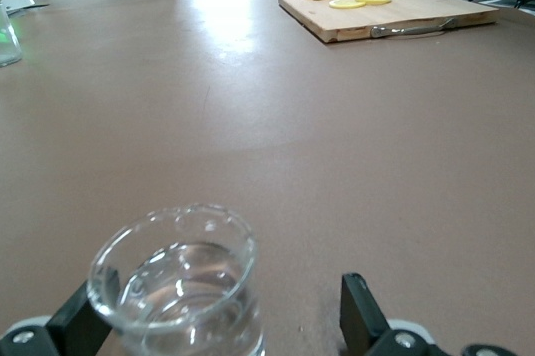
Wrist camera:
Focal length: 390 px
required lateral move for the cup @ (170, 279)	left
